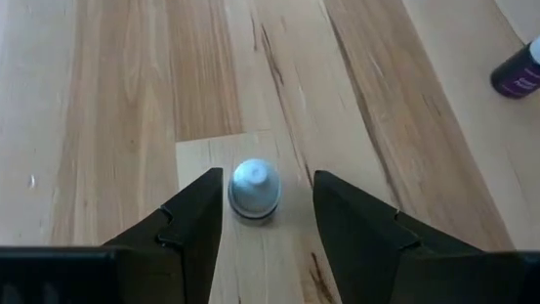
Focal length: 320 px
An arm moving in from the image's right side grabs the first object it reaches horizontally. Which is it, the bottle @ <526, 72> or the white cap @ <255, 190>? The bottle.
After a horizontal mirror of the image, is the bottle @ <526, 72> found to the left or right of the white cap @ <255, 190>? Left.
